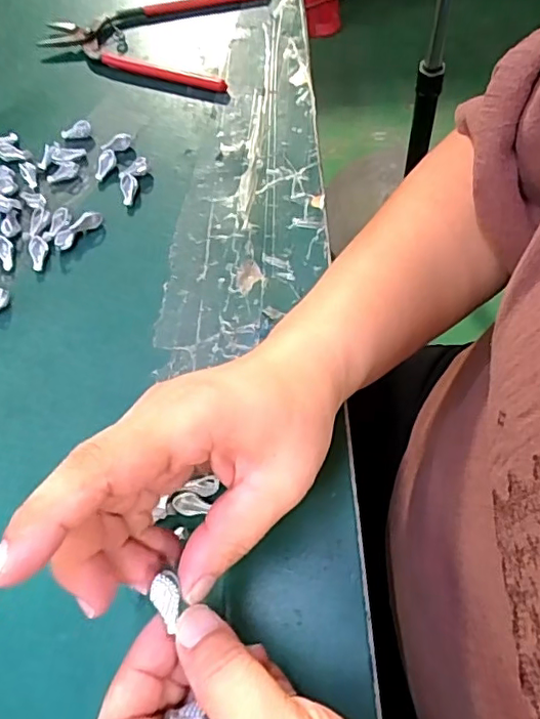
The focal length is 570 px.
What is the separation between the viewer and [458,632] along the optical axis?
0.279 meters

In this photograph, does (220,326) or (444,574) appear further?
(220,326)

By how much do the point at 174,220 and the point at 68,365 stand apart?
10.7cm

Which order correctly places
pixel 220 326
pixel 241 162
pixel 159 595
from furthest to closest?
pixel 241 162
pixel 220 326
pixel 159 595

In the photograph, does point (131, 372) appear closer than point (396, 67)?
Yes

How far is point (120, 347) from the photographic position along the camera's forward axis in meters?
0.324

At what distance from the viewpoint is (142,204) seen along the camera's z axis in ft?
1.186

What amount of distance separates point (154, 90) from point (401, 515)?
33.4 cm

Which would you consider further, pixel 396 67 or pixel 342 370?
pixel 396 67

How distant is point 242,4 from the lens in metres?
0.425

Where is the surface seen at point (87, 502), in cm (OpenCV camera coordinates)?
(-5.4, 4.2, 17.8)

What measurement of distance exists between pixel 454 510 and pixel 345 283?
129mm

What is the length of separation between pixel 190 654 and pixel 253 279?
7.66 inches

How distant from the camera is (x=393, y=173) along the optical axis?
4.008 ft

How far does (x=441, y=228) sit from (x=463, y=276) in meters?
0.028

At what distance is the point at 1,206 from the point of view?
366 millimetres

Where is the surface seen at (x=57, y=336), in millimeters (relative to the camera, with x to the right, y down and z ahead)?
(-119, -14, 332)

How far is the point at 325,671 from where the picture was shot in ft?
0.830

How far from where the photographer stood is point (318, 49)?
4.737ft

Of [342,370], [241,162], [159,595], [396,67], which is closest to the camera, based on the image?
[159,595]

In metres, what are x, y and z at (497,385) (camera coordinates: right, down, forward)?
(0.099, 0.011, 0.241)

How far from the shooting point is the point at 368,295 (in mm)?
259

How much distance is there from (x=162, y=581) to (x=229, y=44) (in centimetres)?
37.0
